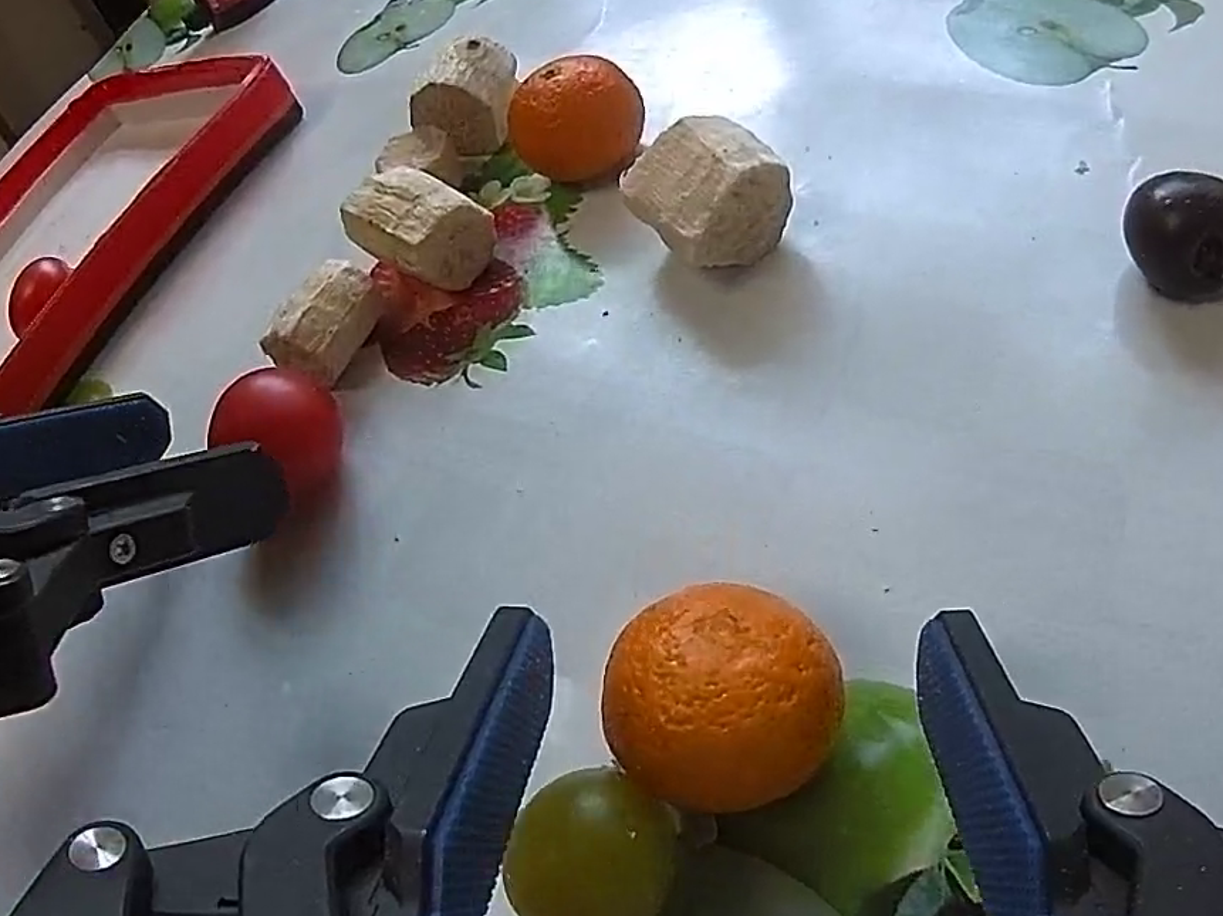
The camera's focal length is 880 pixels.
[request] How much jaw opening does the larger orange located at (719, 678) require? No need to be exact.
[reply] 0.03 m
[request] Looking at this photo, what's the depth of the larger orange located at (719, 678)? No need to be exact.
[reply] 0.11 m
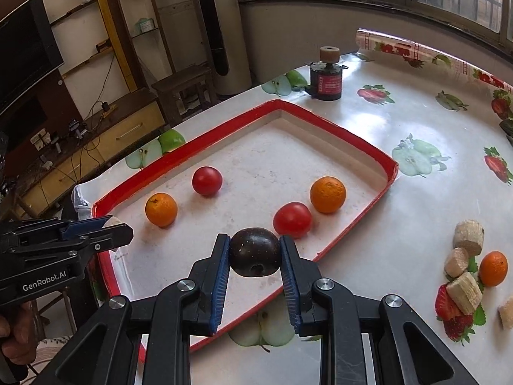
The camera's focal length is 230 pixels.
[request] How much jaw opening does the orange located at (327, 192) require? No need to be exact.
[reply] 0.03 m
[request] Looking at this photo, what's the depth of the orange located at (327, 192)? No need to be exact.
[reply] 0.20 m
